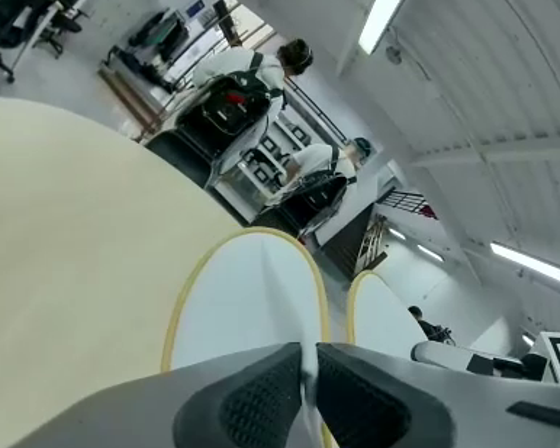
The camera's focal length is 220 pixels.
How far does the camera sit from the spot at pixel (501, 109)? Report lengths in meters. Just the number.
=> 1.276
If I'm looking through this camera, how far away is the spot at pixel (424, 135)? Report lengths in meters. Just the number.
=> 2.743
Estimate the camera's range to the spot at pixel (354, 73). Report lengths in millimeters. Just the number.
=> 3078
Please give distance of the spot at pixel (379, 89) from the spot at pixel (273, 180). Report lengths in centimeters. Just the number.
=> 216.6
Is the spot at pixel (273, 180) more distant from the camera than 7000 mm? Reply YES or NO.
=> NO
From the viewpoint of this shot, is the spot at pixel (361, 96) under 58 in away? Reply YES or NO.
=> NO
